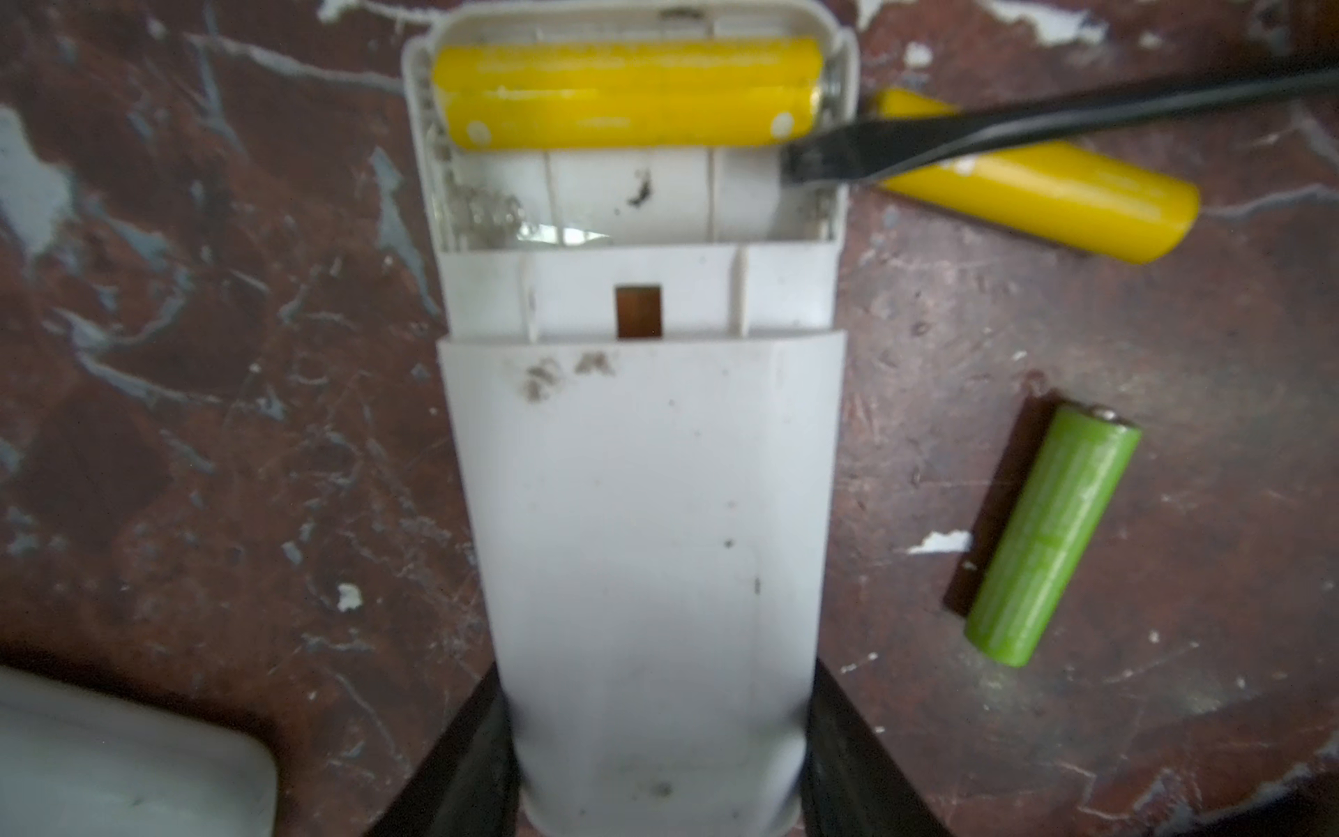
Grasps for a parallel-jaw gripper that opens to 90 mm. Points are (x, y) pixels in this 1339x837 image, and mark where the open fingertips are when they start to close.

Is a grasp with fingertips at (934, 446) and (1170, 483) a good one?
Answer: Yes

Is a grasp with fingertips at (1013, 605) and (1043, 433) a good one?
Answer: No

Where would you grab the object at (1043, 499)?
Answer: [[939, 510], [1114, 539]]

